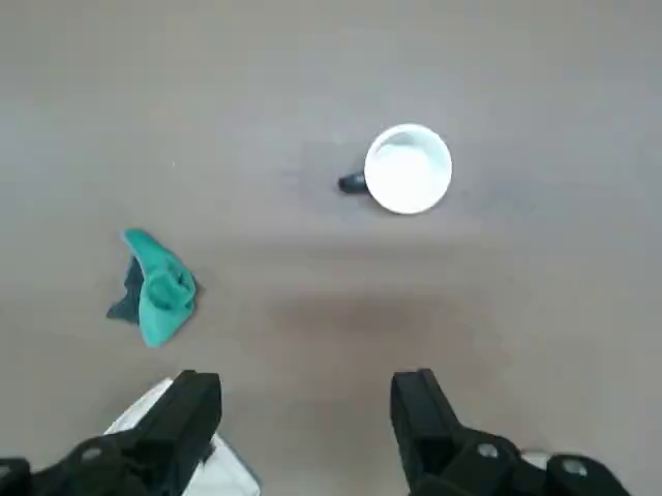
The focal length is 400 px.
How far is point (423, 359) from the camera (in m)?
0.56
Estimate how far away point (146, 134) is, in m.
0.52
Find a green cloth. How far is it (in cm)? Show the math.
Position in the image: (167, 305)
Edge pixels: (140, 288), (192, 279)
Apparent span = √((192 − 140)² + (288 − 279)²) = 53 px
Physical span ≈ 6.4 cm
Distance from the camera = focal length × physical span ÷ apparent span = 400 × 6.4 ÷ 53 = 48.3 cm
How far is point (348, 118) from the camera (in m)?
0.51
